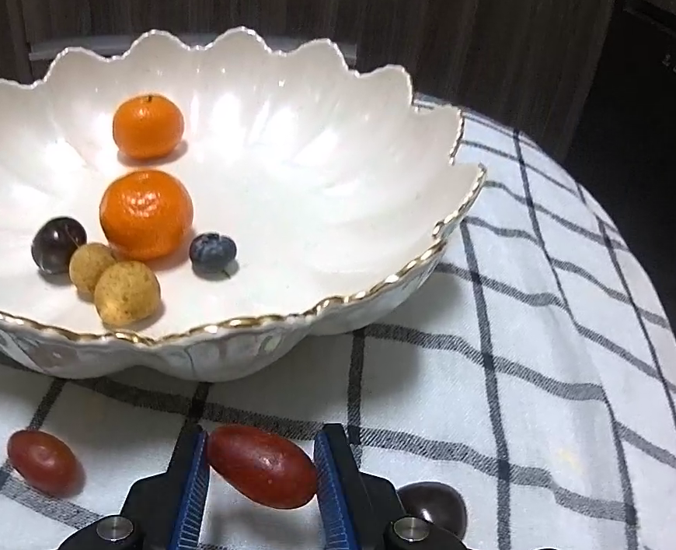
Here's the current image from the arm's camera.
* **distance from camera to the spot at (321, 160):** 28.6 cm
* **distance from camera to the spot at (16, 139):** 23.8 cm
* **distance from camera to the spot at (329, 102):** 29.4 cm
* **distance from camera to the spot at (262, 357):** 13.5 cm
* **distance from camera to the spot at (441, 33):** 69.1 cm
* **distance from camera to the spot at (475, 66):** 72.7 cm
